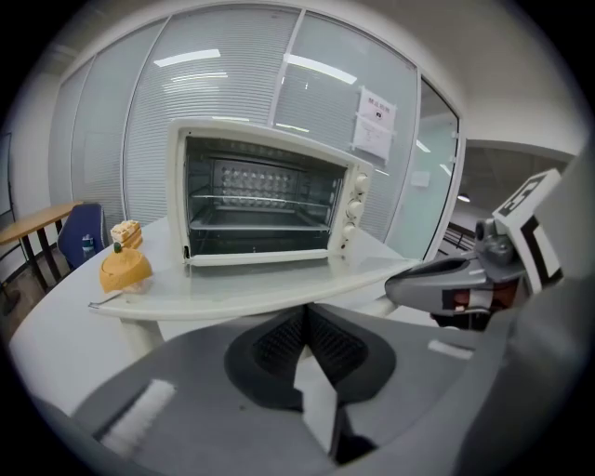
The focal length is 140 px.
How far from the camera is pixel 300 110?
0.65m

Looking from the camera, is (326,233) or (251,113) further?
(251,113)

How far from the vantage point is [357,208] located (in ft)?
1.02

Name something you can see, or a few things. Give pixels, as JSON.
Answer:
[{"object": "rack", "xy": [257, 201]}]

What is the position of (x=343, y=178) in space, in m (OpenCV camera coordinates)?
(0.103, -0.134, 0.299)

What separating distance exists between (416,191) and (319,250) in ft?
4.77

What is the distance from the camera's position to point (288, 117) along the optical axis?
2.171 ft

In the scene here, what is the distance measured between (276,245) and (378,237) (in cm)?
110.1

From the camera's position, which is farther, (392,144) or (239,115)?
(392,144)

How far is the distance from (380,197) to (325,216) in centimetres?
87.6

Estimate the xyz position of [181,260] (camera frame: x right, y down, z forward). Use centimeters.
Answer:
(-21.5, 4.5, 21.0)

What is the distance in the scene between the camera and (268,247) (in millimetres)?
314

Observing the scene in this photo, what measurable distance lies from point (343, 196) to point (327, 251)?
0.14m

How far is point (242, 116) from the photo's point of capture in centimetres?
61.0

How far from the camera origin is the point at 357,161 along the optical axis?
276 mm

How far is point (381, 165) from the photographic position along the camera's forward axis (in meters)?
0.87

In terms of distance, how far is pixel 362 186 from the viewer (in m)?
0.29
